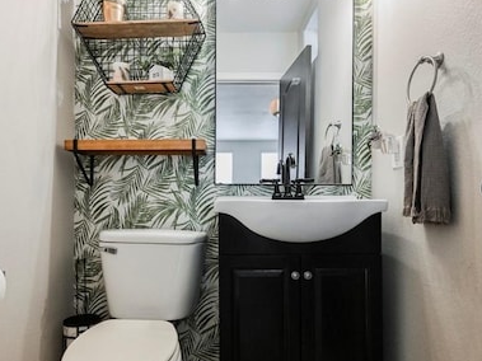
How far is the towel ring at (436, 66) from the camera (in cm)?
131.0
